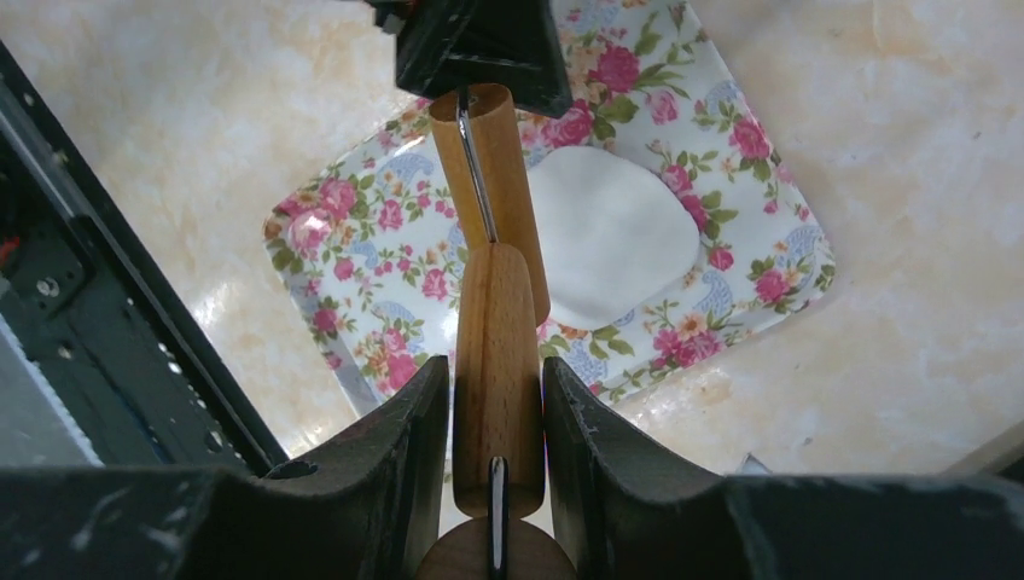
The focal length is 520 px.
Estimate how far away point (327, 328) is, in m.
0.357
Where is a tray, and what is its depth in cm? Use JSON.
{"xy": [364, 238], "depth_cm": 34.6}
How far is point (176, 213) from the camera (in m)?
0.385
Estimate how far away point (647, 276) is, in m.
0.299
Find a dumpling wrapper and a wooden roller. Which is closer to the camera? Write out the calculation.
Dumpling wrapper: at (616, 228), depth ≈ 29.8 cm
Wooden roller: at (492, 109), depth ≈ 17.4 cm
Compare the depths: 17.4 < 29.8
Closer: wooden roller
